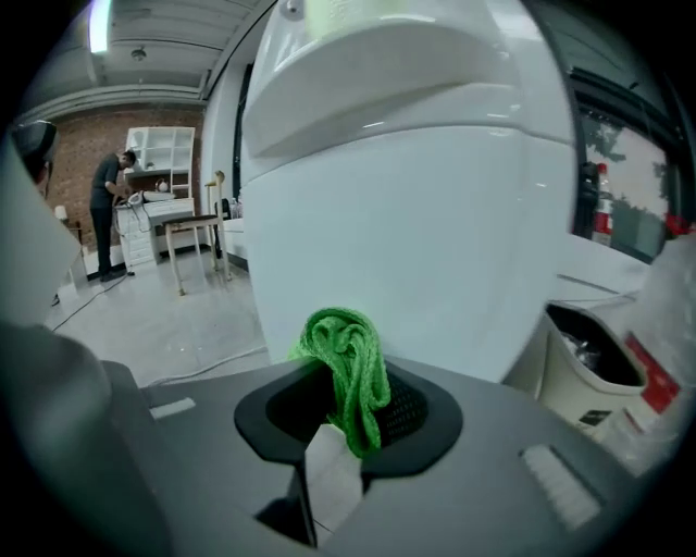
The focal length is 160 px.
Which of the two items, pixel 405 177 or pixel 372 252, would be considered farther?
pixel 372 252

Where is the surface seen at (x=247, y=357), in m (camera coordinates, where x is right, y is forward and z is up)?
(-0.289, 0.389, -0.231)

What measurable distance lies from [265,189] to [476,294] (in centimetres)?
19.2

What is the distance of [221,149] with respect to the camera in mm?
1297

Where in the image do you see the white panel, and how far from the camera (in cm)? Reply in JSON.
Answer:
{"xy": [402, 251], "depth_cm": 8.9}

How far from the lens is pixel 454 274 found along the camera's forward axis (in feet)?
0.251

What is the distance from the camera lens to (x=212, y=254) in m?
1.086

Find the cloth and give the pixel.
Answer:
[346, 364]

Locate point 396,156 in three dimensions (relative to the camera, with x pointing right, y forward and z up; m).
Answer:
(0.025, 0.074, 0.063)

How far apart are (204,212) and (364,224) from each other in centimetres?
266.5

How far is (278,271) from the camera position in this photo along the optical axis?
0.541 ft

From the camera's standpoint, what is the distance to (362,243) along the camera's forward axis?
3.98 inches

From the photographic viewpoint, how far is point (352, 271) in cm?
11.1

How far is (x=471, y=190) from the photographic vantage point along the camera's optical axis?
0.199 ft

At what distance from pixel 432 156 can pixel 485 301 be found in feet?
0.257

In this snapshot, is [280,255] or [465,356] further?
[280,255]

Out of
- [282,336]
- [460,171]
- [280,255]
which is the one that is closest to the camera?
[460,171]

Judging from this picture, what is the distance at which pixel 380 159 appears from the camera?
79 millimetres

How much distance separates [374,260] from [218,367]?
0.514 metres
